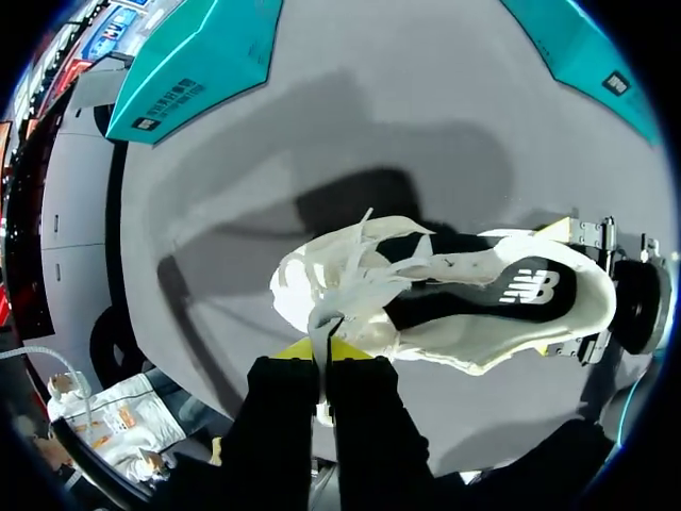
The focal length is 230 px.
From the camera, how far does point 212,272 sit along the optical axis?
1.002 ft

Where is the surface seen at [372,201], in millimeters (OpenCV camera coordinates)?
(39, -52, 216)

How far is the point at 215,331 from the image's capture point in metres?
0.32

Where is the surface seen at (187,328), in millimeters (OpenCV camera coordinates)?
(-281, 142, 354)

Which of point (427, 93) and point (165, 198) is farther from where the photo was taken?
point (165, 198)

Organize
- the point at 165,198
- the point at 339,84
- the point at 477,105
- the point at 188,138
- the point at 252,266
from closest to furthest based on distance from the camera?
1. the point at 477,105
2. the point at 339,84
3. the point at 252,266
4. the point at 188,138
5. the point at 165,198

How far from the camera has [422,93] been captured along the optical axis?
18.1 cm

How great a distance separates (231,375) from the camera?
0.32 meters

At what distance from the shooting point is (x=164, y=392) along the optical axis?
63.9cm

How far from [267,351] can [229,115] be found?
1.162ft

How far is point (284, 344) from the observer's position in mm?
271

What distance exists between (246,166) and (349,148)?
139 millimetres

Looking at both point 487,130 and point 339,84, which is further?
point 339,84

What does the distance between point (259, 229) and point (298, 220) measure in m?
0.06

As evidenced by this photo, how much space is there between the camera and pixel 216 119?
28.0 centimetres

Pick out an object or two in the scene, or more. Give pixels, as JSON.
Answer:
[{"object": "tongue", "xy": [330, 313]}]

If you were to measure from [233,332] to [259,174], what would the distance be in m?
0.23

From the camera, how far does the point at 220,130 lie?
0.910ft
